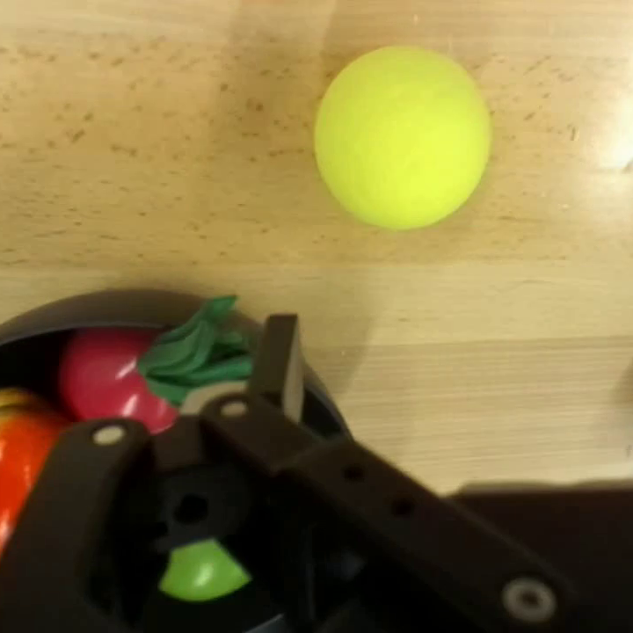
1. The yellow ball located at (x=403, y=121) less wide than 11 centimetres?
Yep
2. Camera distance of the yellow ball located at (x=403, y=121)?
20 centimetres, roughly.
